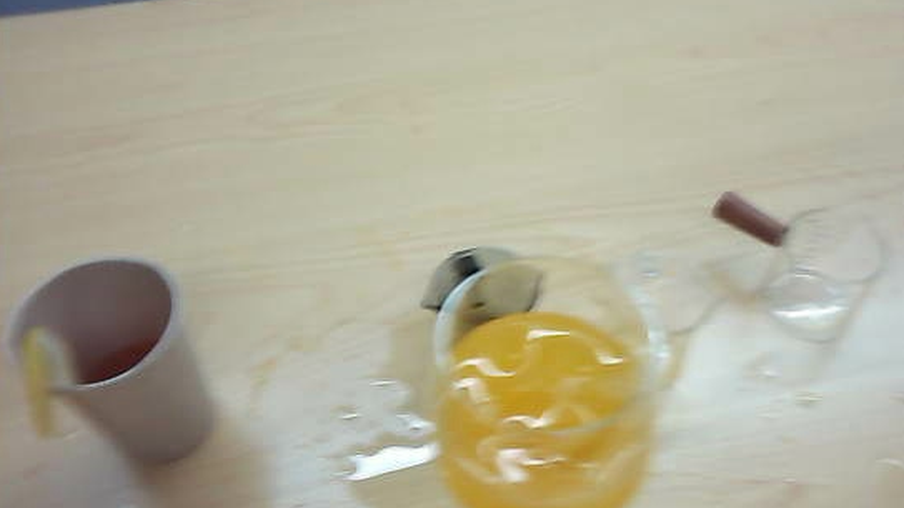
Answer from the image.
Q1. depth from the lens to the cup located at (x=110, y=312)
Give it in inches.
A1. I'd estimate 15.2in.

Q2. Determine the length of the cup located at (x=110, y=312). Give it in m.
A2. 0.106m end to end.

